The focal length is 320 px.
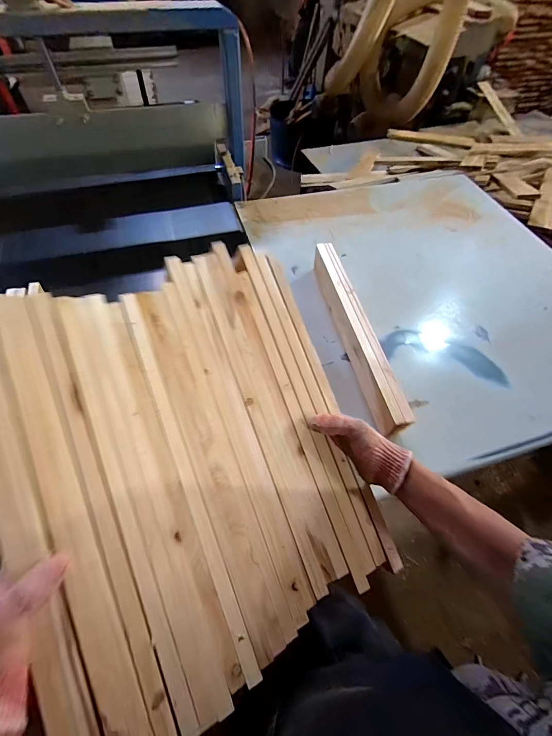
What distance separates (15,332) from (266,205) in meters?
0.811

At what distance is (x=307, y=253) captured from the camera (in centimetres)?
88.5

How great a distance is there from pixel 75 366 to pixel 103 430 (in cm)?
8.2

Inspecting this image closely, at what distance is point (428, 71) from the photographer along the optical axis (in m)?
1.702

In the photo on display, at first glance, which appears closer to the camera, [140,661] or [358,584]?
[140,661]

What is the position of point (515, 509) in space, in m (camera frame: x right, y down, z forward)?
(0.970, 0.575, 1.310)

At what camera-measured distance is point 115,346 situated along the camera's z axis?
402 mm

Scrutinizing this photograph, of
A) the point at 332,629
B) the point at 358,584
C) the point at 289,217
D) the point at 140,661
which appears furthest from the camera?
the point at 289,217

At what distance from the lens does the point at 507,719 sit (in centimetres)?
22.2

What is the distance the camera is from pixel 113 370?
0.393m

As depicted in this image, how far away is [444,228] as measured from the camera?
1023 millimetres

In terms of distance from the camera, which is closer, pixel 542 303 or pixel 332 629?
pixel 332 629

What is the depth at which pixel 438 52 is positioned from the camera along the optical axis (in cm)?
163.9

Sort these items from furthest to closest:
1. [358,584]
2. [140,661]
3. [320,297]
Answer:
[320,297] → [358,584] → [140,661]

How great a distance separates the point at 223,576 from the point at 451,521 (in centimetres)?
28.8

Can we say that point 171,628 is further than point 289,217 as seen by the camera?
No

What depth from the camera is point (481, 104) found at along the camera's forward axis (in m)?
2.000

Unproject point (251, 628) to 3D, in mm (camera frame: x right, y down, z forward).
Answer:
(-29, 299, 370)

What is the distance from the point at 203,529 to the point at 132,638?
0.382 ft

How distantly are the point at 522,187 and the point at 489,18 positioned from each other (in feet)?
4.547

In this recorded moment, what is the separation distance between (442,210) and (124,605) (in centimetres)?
121.7

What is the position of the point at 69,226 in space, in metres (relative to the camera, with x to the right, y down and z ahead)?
(-0.651, -0.447, 1.017)

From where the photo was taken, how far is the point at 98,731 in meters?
0.302
